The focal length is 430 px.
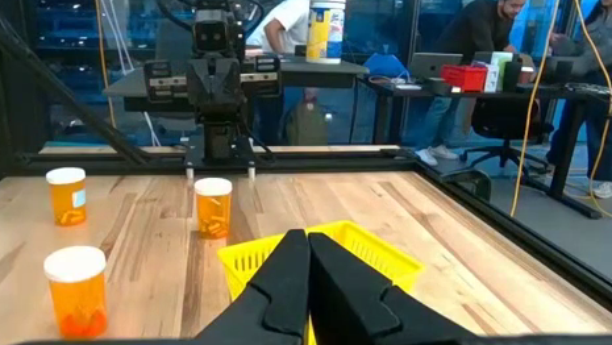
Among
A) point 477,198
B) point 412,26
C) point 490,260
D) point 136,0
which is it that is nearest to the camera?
point 490,260

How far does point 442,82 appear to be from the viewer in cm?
250.5

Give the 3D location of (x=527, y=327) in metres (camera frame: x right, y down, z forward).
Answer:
(0.199, 0.140, 0.401)

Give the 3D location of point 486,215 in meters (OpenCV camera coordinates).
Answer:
(0.256, 0.061, 0.633)

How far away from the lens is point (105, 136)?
69.8 centimetres

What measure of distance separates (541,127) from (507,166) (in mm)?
509

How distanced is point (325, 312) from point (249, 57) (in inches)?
22.11

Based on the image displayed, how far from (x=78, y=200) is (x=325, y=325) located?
0.529 meters

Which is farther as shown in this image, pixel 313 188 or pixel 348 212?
pixel 313 188

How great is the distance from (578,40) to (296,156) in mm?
2936

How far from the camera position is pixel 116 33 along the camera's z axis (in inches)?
125.56

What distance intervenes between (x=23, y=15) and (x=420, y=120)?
313.9cm

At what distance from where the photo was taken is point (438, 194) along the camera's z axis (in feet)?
2.345

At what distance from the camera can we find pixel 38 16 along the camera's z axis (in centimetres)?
314.8

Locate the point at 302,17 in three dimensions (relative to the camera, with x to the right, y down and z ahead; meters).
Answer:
(-0.015, -0.473, 1.313)

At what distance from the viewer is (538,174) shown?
3359 millimetres

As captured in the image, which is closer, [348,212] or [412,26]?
[348,212]

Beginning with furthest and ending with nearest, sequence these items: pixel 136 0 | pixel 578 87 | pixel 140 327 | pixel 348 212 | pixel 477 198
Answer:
pixel 136 0
pixel 578 87
pixel 477 198
pixel 348 212
pixel 140 327

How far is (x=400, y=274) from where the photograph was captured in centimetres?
38.5

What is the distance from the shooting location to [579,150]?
11.064 feet

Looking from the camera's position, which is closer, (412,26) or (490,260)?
(490,260)

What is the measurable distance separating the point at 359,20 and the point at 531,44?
5.096ft

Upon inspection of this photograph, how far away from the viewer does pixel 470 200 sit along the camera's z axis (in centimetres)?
67.1
